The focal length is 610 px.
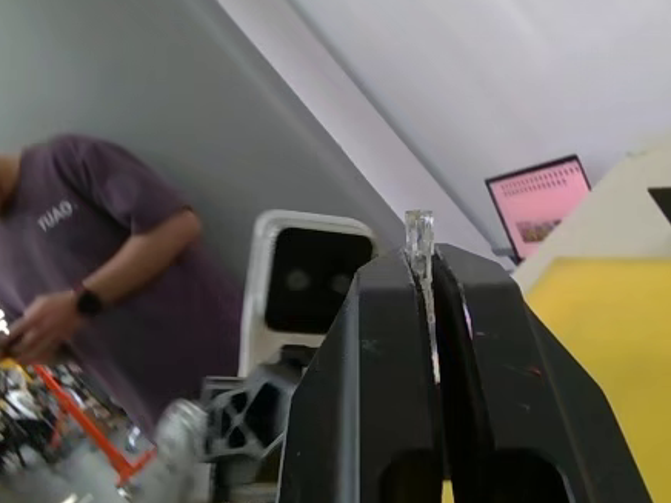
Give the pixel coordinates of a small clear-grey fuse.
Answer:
[419,236]

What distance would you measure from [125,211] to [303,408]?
1198 millimetres

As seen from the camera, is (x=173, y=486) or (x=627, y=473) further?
(x=173, y=486)

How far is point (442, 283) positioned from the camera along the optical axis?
3.20 inches

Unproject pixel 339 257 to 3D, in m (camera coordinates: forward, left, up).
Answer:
(0.238, -0.001, -0.002)

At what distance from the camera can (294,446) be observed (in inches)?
2.50

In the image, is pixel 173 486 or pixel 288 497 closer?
pixel 288 497

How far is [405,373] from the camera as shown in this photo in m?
0.07

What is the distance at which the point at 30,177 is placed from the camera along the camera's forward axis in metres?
1.21

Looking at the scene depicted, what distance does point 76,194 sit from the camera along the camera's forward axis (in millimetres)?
1210

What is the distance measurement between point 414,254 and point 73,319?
112.9 cm

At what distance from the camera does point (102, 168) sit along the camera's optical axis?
3.937ft

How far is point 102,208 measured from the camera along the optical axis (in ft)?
4.01

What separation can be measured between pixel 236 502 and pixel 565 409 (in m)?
0.14

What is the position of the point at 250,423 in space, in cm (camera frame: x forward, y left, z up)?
(17.7, 2.4, -4.9)

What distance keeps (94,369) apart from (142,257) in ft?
0.82

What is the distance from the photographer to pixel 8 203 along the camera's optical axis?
1.21 m
